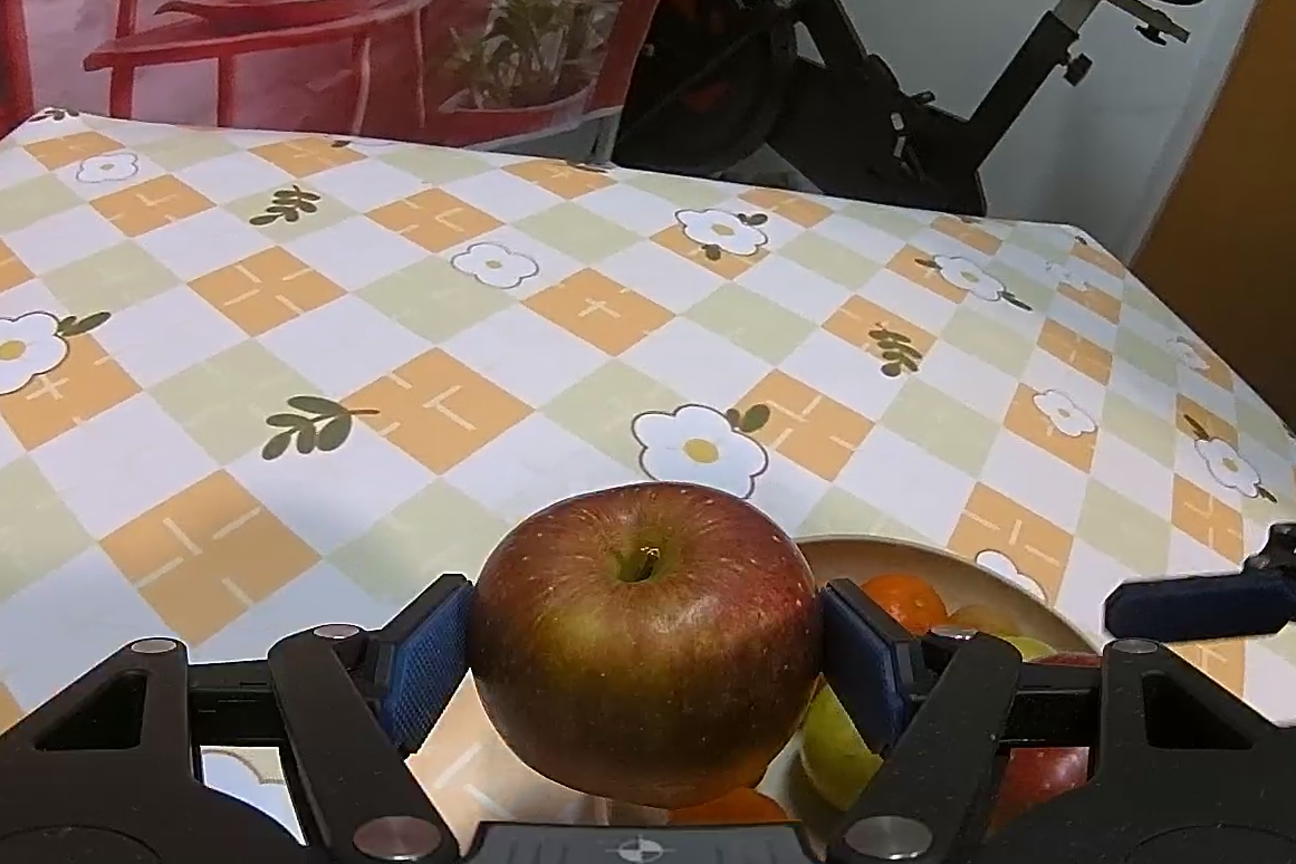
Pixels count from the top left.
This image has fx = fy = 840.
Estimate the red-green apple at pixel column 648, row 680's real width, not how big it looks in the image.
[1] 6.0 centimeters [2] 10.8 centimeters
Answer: [1]
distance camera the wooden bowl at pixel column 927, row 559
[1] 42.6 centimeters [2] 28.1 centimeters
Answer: [2]
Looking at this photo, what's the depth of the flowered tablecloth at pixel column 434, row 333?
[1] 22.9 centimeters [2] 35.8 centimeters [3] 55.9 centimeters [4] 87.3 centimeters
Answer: [2]
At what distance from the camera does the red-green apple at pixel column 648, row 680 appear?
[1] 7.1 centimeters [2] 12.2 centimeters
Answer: [2]
